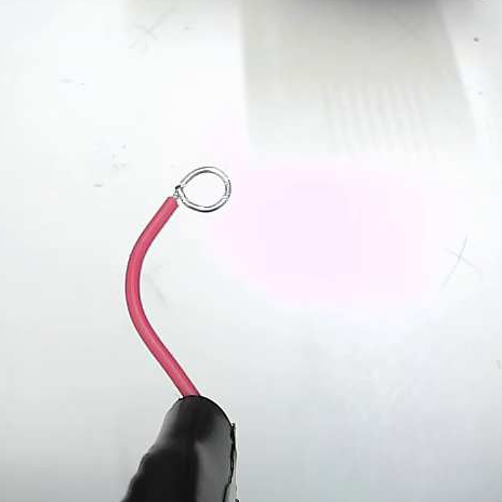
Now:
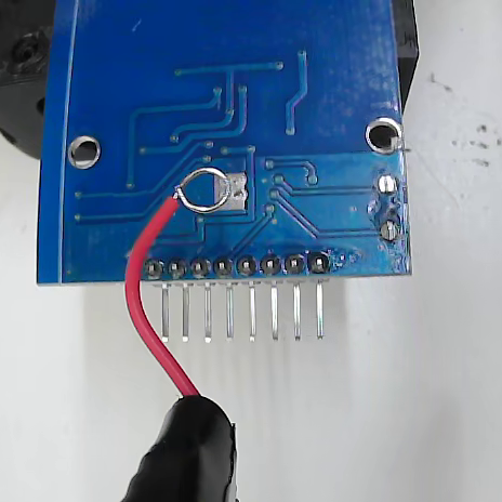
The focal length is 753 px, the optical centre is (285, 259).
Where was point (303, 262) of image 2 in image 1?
out of view
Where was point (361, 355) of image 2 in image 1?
[476, 108]
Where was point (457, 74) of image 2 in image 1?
out of view
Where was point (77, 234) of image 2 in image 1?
out of view
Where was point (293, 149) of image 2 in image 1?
out of view
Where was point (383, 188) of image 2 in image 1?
out of view
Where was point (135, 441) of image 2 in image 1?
[294, 169]
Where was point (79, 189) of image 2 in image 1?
out of view
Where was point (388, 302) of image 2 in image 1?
[488, 77]
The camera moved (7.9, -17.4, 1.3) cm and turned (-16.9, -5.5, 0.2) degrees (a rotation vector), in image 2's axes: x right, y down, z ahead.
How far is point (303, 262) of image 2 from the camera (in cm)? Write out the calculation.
Match in image 1: out of view, so can't triangulate
Estimated depth ≈ 16.7 cm
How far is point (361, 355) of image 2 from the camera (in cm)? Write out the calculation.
Match in image 1: (476, 108)
Lens distortion: too large to triangulate
Estimated depth ≈ 24.0 cm
